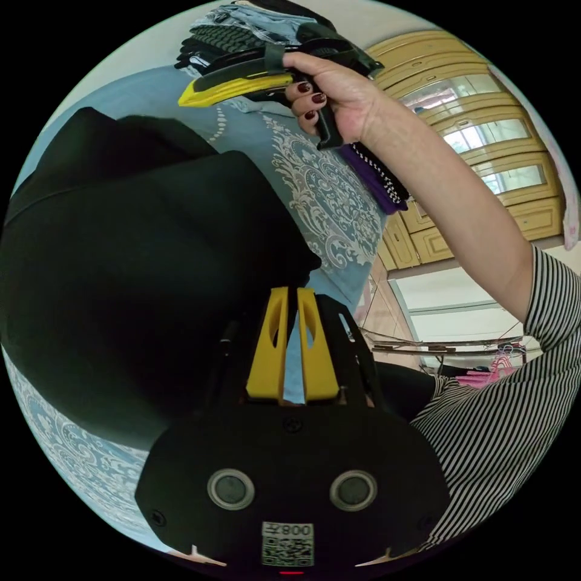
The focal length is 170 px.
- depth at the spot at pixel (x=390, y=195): 551 millimetres
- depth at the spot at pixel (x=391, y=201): 562 millimetres
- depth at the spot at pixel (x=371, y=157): 497 millimetres
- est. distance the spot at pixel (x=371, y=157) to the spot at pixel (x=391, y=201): 199 millimetres
